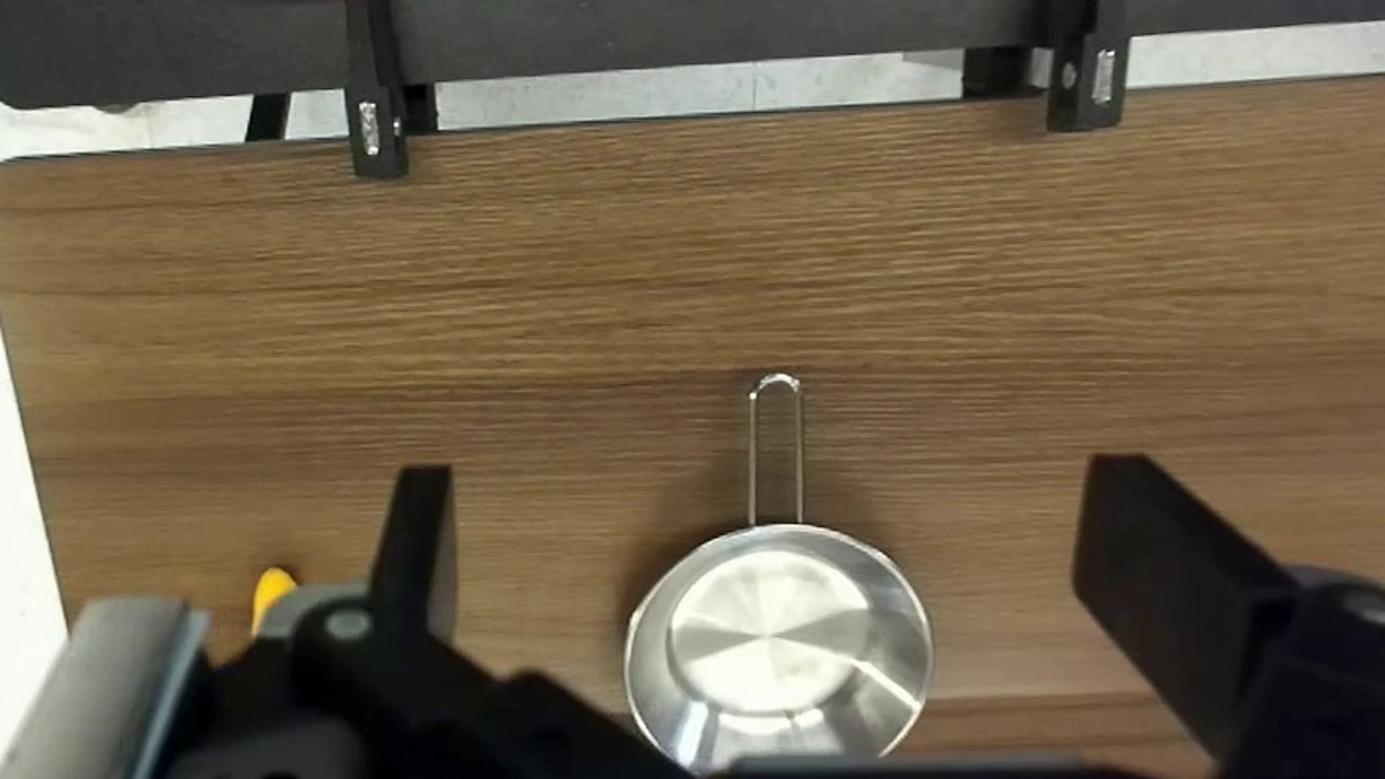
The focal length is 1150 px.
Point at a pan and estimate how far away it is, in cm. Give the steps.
Position in the image: (776, 628)
Opposite edges: (695, 548), (931, 672)
Span in pixels = √((931 − 695)² + (672 − 548)²) = 267 px
Real span ≈ 12.1 cm
Distance = focal length × real span / span in pixels = 1150 × 12.1 / 267 = 52.1 cm
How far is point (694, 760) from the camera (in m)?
0.53
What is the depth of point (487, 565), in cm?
52.8
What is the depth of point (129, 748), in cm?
9.4
